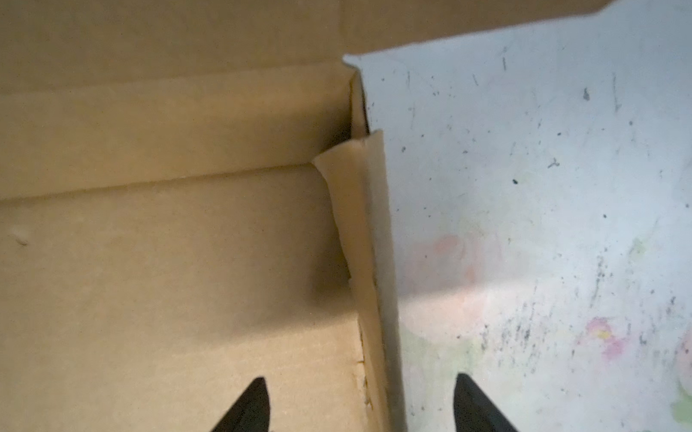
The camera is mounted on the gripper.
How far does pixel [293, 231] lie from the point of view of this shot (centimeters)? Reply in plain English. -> Relative to the camera, pixel [293, 231] sits at a depth of 12.5 centimeters.
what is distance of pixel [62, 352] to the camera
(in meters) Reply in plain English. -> The distance from the camera to pixel [62, 352] is 0.121 meters.
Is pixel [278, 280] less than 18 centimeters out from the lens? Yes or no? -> Yes
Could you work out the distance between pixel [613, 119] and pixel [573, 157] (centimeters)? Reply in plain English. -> The actual distance between pixel [613, 119] and pixel [573, 157] is close to 2.6 centimeters.
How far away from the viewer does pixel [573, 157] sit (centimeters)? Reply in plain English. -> Pixel [573, 157] lies at roughly 13.4 centimeters from the camera.
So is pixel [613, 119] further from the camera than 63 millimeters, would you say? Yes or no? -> Yes
